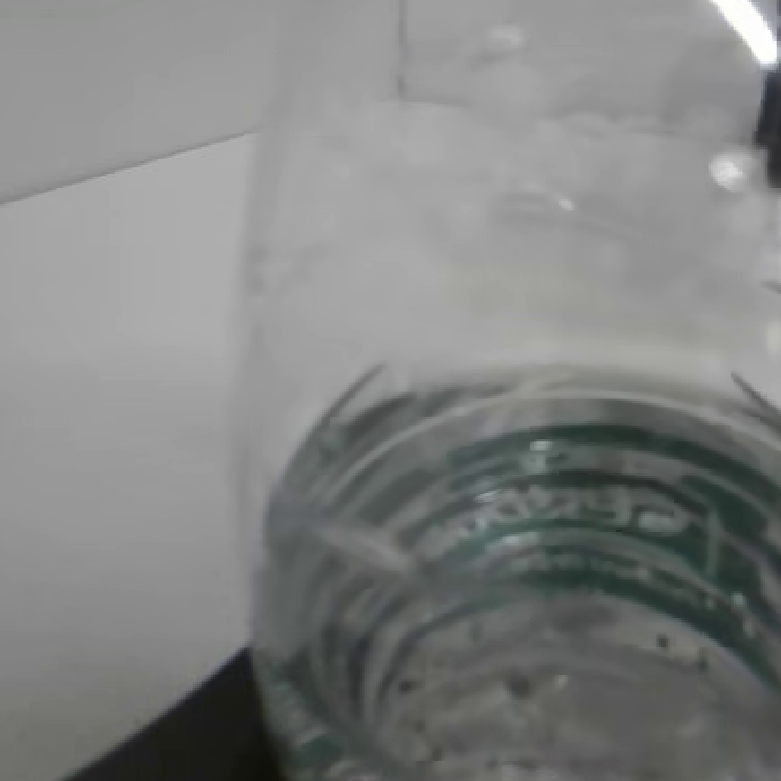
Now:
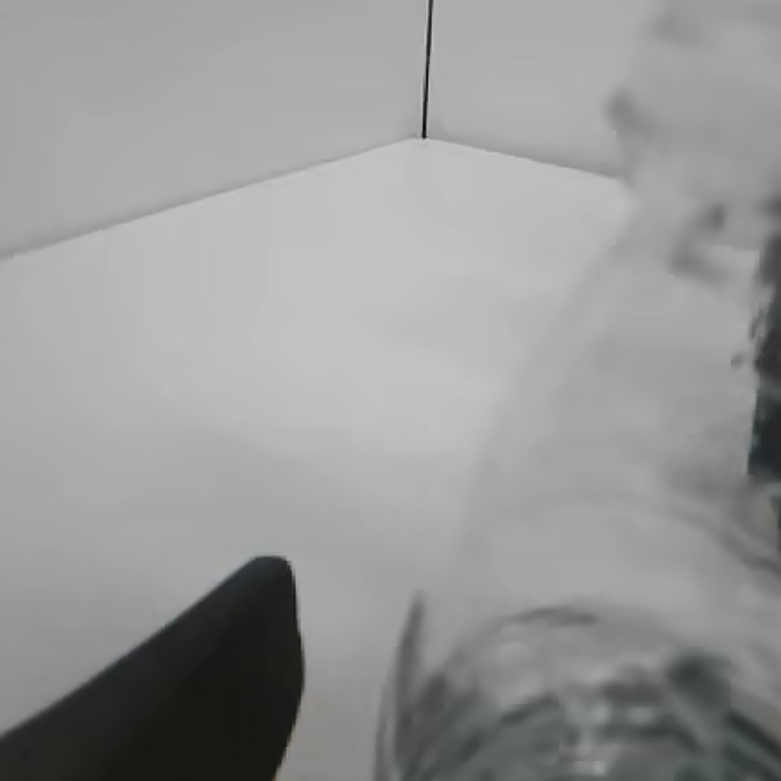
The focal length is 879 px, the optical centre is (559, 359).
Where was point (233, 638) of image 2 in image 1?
on the gripper
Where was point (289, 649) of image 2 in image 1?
on the gripper
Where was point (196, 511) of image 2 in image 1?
[153, 423]
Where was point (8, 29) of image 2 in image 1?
out of view
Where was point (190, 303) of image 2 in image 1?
[148, 239]
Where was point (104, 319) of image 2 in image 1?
[58, 256]
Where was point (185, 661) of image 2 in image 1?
on the gripper
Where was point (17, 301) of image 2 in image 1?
out of view
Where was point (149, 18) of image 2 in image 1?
out of view
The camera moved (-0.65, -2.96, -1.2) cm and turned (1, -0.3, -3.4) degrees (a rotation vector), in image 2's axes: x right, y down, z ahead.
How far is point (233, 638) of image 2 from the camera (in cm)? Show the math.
Match in image 1: it moves with the camera, so can't triangulate
Estimated depth: about 9.8 cm
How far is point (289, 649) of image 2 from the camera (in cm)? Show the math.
Match in image 1: it moves with the camera, so can't triangulate
Estimated depth: about 11.6 cm
